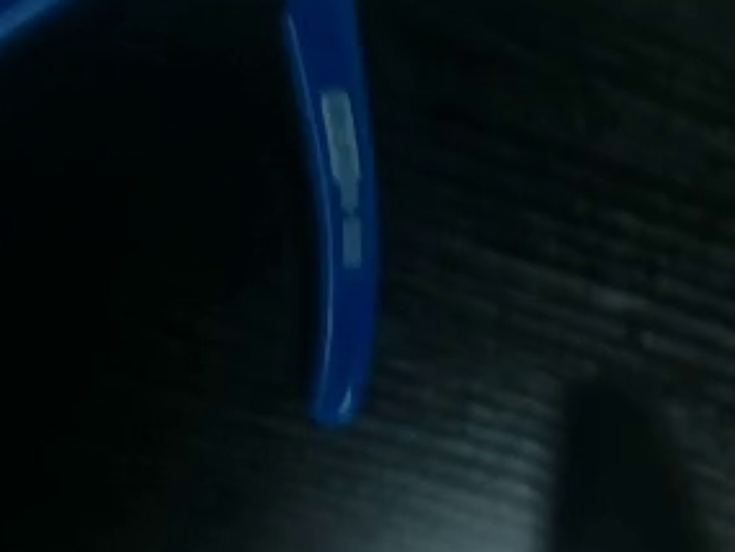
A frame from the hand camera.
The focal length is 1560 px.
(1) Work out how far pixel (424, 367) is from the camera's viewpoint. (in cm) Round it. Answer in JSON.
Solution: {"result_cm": 29}
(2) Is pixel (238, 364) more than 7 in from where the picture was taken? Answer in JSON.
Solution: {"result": true}
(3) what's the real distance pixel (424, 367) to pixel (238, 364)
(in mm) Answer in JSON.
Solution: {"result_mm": 34}
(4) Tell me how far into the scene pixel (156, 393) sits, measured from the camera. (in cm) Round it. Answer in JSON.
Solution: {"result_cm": 28}
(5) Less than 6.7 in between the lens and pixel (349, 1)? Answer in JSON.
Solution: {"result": false}
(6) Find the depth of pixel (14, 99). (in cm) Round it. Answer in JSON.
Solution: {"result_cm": 27}
